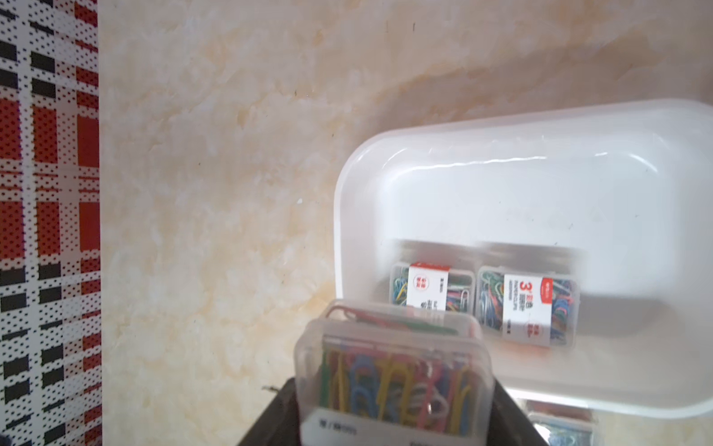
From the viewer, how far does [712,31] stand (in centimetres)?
18.0

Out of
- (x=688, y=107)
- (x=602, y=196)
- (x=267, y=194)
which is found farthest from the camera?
(x=267, y=194)

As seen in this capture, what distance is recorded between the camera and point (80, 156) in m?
0.485

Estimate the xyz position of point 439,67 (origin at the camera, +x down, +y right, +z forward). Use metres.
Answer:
(-0.126, 0.073, 0.257)

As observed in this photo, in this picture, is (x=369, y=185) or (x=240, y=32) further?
(x=240, y=32)

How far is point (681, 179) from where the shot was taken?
0.587 ft

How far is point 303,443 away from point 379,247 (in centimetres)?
20.1

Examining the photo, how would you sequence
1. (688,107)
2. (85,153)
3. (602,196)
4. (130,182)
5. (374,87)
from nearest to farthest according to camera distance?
(688,107), (602,196), (374,87), (130,182), (85,153)

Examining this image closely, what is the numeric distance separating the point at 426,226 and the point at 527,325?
107 millimetres

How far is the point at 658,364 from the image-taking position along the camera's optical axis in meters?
0.171

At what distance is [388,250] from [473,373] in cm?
21.2

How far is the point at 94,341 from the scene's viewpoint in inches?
20.11

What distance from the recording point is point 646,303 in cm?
19.7

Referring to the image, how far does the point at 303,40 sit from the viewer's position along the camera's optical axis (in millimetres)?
313

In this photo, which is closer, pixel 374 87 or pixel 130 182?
pixel 374 87

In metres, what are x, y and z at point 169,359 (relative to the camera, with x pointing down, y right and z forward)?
(0.164, -0.237, 0.412)

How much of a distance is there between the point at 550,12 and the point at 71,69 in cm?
60.1

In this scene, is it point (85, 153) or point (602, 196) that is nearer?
point (602, 196)

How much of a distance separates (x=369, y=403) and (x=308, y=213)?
0.838ft

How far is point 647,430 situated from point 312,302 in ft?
0.970

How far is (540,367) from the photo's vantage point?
0.191 m

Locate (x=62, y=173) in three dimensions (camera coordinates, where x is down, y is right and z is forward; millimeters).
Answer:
(-63, -407, 467)

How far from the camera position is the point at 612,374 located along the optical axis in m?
0.174
